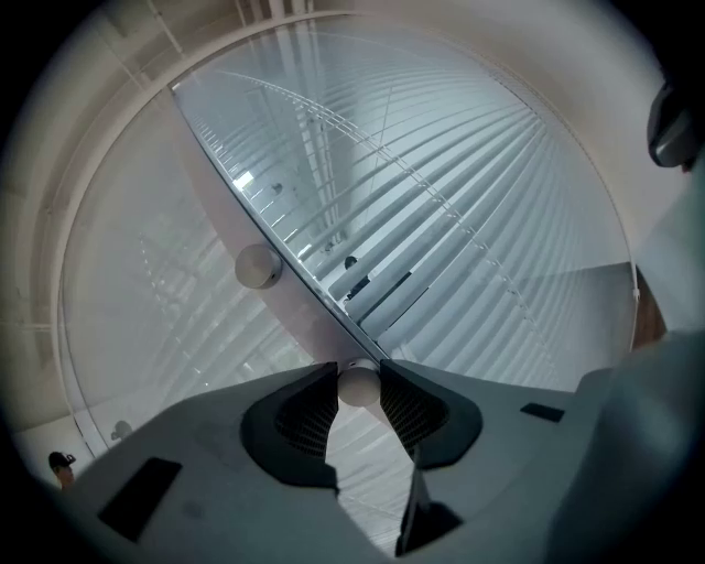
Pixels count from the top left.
### I need to know which is nearer the camera, the blind control knob seen at [358, 389] or the surface at [371, 163]. Tell me briefly.
The blind control knob seen at [358, 389], by the look of it.

### What's the as-the-crow-flies distance from the blind control knob seen at [358, 389] to the surface at [359, 232]? Tell me briefly.
12 cm

### Need depth of the surface at [359, 232] from the camera. Tell me briefly.
I'd estimate 14 cm.

### Let me know the depth of the surface at [325, 140]. Tell me briefly.
The surface at [325, 140] sits about 15 cm away.

### Check: the surface at [324, 302] nearer than 30 cm to camera? Yes or no?
Yes.

